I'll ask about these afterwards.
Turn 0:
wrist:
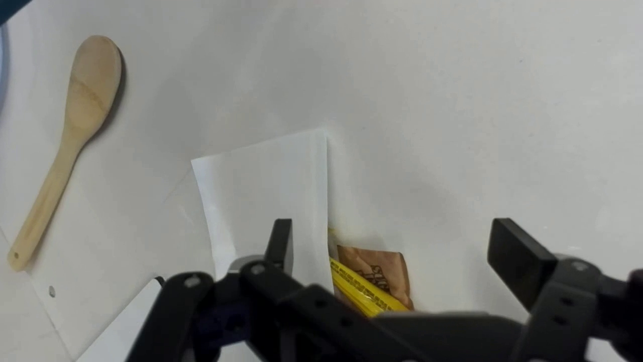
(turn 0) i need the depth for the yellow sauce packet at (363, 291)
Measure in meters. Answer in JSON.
{"answer_m": 0.219}
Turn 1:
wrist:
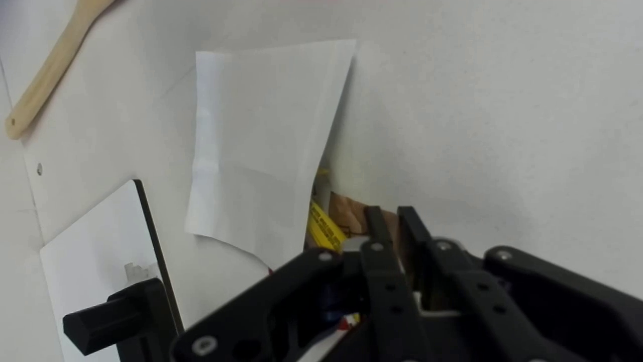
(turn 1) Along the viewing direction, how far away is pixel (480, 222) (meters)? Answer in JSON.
{"answer_m": 0.160}
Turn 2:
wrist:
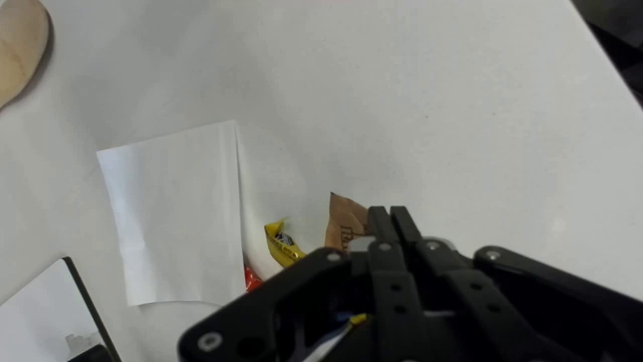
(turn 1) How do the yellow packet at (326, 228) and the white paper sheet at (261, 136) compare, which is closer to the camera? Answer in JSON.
{"answer": "yellow packet"}
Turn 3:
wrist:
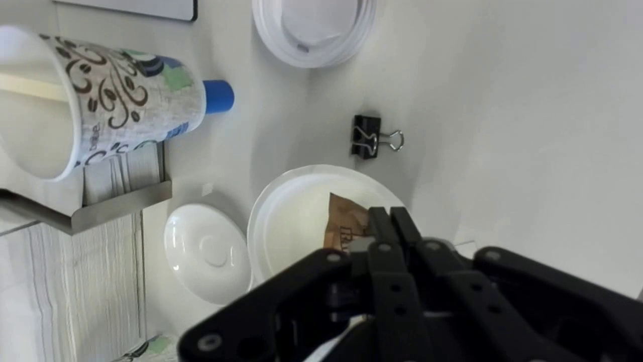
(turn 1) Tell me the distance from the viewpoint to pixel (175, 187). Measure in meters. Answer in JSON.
{"answer_m": 0.274}
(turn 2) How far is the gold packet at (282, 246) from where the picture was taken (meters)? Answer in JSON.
{"answer_m": 0.237}
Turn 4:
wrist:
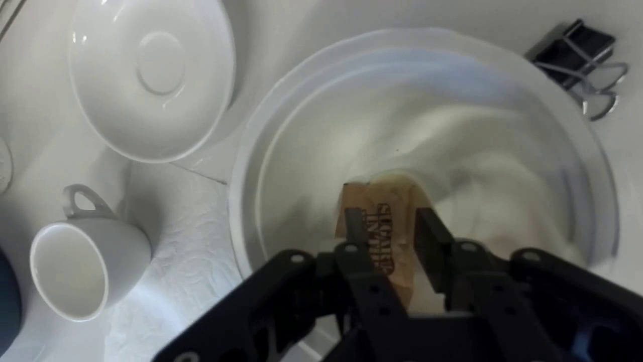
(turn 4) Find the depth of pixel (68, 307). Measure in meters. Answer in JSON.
{"answer_m": 0.235}
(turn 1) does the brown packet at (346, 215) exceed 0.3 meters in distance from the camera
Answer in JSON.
{"answer": false}
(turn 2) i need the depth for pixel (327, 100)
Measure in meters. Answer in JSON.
{"answer_m": 0.216}
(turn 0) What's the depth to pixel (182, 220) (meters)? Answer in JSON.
{"answer_m": 0.311}
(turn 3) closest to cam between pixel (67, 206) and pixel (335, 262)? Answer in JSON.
{"answer": "pixel (335, 262)"}
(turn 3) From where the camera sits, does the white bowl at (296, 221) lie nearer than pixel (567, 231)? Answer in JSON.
{"answer": false}
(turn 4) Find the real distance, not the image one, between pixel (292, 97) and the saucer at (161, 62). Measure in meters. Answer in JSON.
{"answer_m": 0.119}
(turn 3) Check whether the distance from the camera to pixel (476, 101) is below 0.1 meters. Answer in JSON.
{"answer": false}
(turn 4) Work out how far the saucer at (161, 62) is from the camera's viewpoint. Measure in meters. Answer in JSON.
{"answer_m": 0.231}
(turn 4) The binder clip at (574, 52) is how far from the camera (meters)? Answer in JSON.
{"answer_m": 0.161}
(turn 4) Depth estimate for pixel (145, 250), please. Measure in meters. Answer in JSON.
{"answer_m": 0.253}
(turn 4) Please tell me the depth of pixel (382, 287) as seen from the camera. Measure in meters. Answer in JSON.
{"answer_m": 0.098}
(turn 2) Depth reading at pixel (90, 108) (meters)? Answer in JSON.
{"answer_m": 0.293}
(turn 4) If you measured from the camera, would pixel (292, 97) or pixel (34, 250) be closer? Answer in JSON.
{"answer": "pixel (292, 97)"}
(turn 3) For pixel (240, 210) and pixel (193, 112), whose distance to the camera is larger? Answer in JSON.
{"answer": "pixel (240, 210)"}
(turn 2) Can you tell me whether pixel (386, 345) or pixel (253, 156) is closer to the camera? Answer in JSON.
{"answer": "pixel (386, 345)"}
